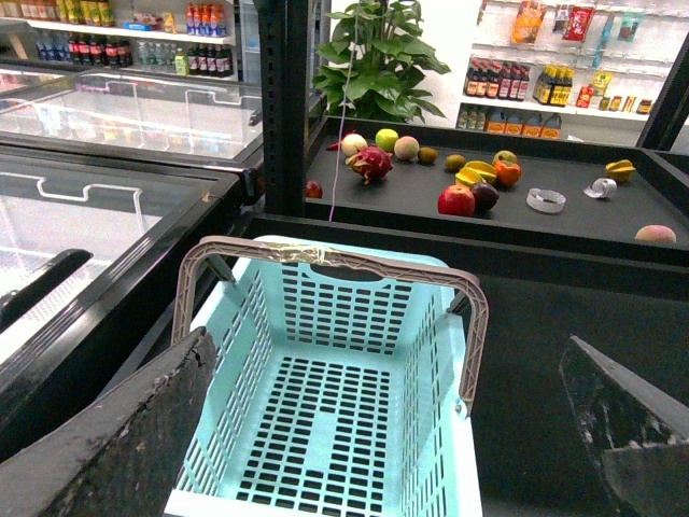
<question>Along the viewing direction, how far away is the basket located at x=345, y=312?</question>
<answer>The camera is separated from the basket located at x=345, y=312 by 69.2 cm.</answer>
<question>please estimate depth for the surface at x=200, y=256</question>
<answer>The distance from the camera to the surface at x=200, y=256 is 40.3 cm.</answer>
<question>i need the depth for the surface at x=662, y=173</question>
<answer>The surface at x=662, y=173 lies at roughly 144.9 cm from the camera.</answer>
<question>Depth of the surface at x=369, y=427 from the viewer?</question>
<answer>The distance from the camera to the surface at x=369, y=427 is 60.7 cm.</answer>
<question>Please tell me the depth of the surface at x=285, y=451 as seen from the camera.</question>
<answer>The surface at x=285, y=451 appears at a camera distance of 56.2 cm.</answer>
